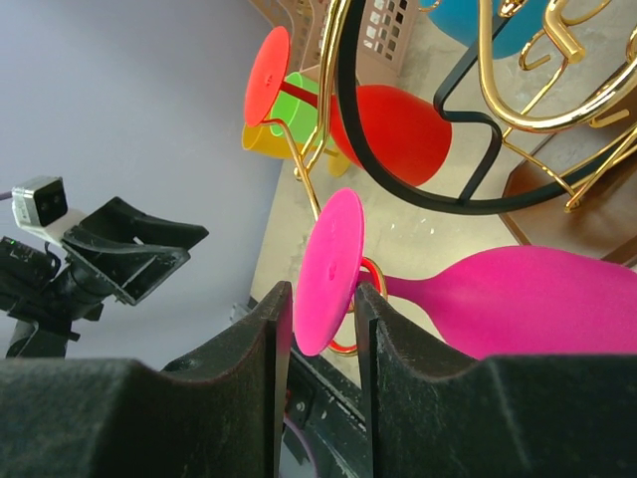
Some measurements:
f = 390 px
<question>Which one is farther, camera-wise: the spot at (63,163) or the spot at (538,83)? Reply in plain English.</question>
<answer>My answer is the spot at (63,163).</answer>
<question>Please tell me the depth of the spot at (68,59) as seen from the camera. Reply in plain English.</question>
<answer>Roughly 67.8 centimetres.</answer>
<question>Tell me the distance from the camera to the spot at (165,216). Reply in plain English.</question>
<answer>The spot at (165,216) sits about 81.3 centimetres away.</answer>
